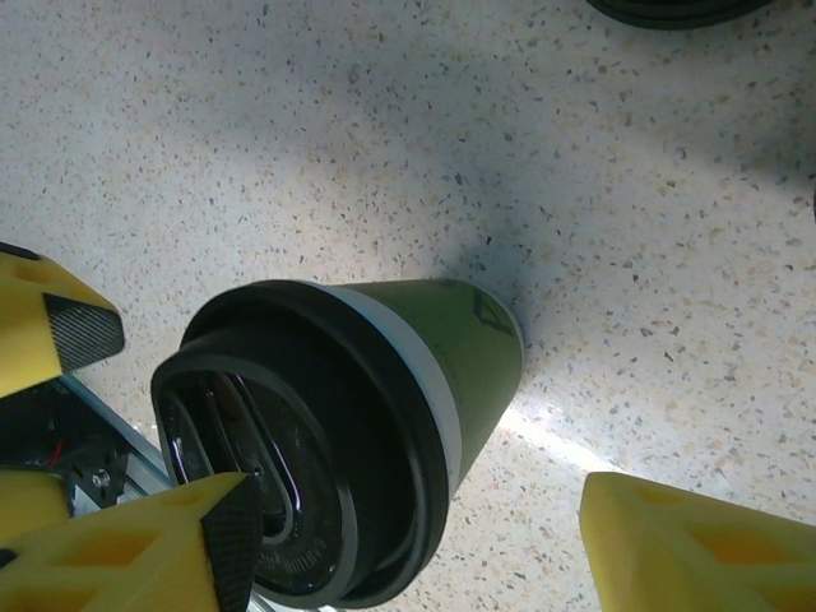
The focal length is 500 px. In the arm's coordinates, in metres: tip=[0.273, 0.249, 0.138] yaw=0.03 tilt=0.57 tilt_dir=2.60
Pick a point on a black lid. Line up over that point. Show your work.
Black lid: pixel (284, 389)
Spot straight below the gripper: (564, 349)
Gap right in the image ≈ -0.031 m
Gap up in the image ≈ 0.016 m, ignoring height (the point only appears below the landing spot because of the viewpoint)
Image right, in the arm's axes = (cos(yaw), sin(yaw)) = (cos(0.03), sin(0.03)) = (1.000, 0.030)
Image up, in the arm's axes = (-sin(yaw), cos(yaw)) = (-0.030, 1.000)
Move = gap right * image right + gap up * image up = -0.031 * (1.000, 0.030) + 0.016 * (-0.030, 1.000) = (-0.031, 0.015) m
Goal = tip + move = (0.273, 0.249) + (-0.031, 0.015) = (0.242, 0.264) m
Length of the move = sqrt((-0.031)^2 + 0.015^2) = 0.034 m
Lined up before moving (within 0.02 m)? 0.034 >= 0.02, so no
